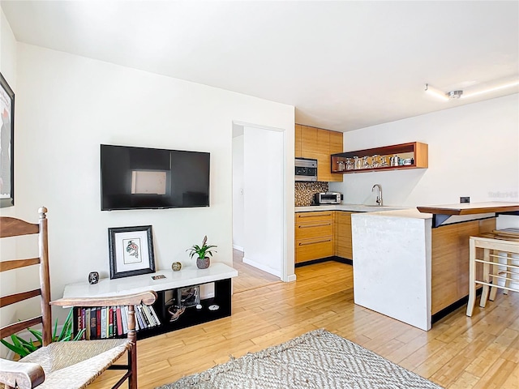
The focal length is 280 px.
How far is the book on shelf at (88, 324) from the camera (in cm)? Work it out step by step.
Edges: (87, 308), (87, 339)
Physical size ≈ 23.5 cm
Size in pixels = 339 - 308 = 31 px
Depth = focal length · physical size / size in pixels = 280 · 23.5 / 31 = 212.3 cm
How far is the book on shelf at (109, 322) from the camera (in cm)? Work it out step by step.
Edges: (109, 307), (109, 337)
Physical size ≈ 24.0 cm
Size in pixels = 337 - 307 = 30 px
Depth = focal length · physical size / size in pixels = 280 · 24.0 / 30 = 224.0 cm
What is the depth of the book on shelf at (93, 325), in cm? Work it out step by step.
Edges: (93, 307), (93, 339)
Physical size ≈ 24.2 cm
Size in pixels = 339 - 307 = 32 px
Depth = focal length · physical size / size in pixels = 280 · 24.2 / 32 = 211.8 cm
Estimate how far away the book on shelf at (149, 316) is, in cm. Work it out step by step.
Edges: (144, 305), (153, 326)
Physical size ≈ 19.7 cm
Size in pixels = √((153 - 144)² + (326 - 305)²) = 23 px
Depth = focal length · physical size / size in pixels = 280 · 19.7 / 23 = 239.8 cm
